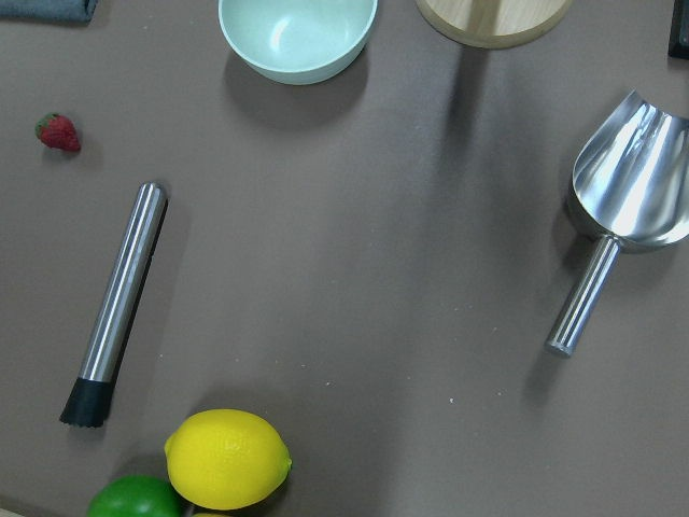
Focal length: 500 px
How far into the scene is pixel (627,211), counting from the camera? [centimetres]
Answer:
Approximately 37.9 centimeters
Along the viewing direction, how far away is pixel (61,297)? [centimetres]
Answer:
Approximately 43.5 centimeters
What's the depth to pixel (498,120)? [centimetres]
Answer:
Approximately 43.2 centimeters
How far would I have to move to get from pixel (498,120) to pixel (266,241) in a straight line? [centimetres]
Answer:
Approximately 22.7 centimeters
